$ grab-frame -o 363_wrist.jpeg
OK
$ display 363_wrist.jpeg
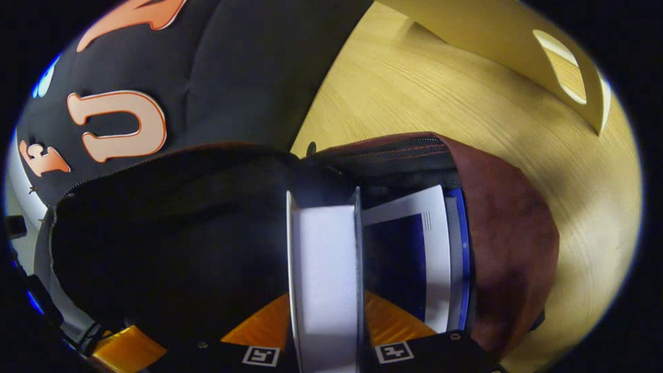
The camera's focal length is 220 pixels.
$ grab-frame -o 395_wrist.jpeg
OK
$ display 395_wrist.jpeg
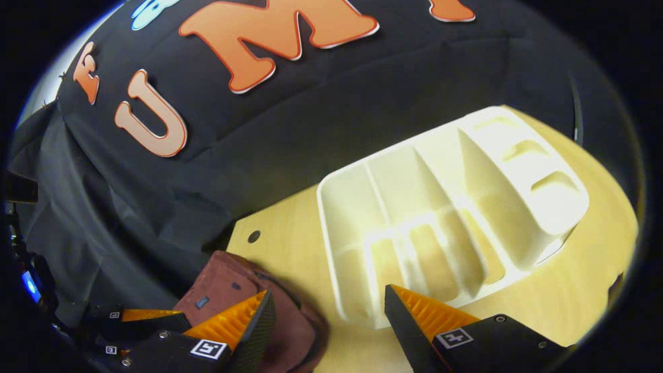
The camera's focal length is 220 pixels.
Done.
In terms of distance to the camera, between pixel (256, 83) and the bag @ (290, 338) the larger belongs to pixel (256, 83).
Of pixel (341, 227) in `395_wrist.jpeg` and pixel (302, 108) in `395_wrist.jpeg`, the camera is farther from pixel (302, 108) in `395_wrist.jpeg`.
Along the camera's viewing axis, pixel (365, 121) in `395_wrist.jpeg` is 54.9 cm out.
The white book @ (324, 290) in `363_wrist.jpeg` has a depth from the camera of 9.7 cm.
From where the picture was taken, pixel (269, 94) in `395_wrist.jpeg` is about 46.5 cm away.
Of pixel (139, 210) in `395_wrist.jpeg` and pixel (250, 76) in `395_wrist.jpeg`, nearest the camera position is pixel (250, 76) in `395_wrist.jpeg`.
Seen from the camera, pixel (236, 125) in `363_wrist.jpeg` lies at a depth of 51.6 cm.
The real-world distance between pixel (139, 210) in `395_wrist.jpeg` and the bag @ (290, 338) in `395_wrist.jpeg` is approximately 73.4 cm.
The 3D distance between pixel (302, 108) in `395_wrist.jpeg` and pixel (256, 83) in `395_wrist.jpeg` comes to 13.6 cm.
